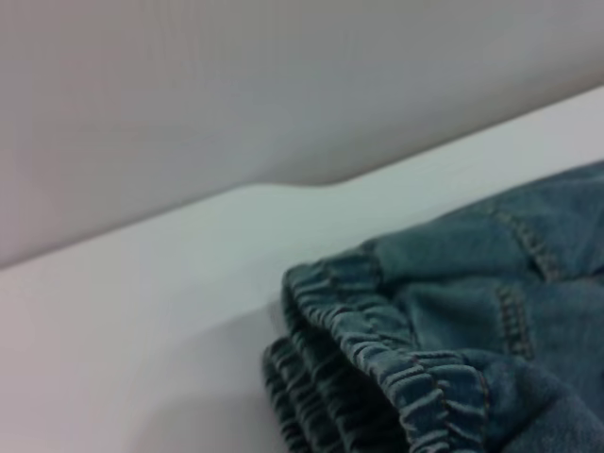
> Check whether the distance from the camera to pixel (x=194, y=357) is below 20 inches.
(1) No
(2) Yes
(2)
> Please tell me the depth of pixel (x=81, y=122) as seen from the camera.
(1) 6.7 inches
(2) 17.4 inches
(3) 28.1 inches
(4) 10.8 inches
(4)
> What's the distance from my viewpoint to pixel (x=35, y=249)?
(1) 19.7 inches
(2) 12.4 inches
(2)
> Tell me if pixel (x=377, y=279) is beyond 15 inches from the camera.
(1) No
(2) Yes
(1)
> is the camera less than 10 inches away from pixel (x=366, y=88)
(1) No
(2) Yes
(1)
